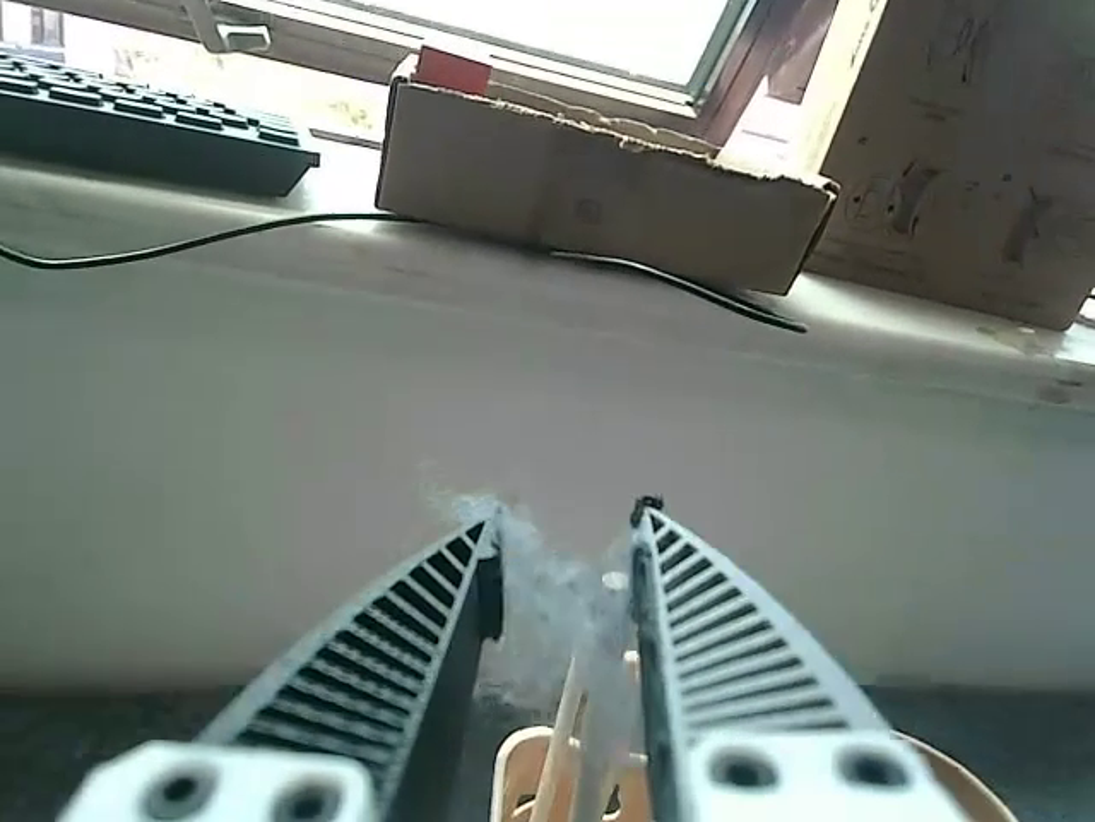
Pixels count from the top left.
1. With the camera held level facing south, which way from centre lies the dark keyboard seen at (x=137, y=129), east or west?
East
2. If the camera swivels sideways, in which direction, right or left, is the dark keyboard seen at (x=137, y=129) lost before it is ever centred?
Right
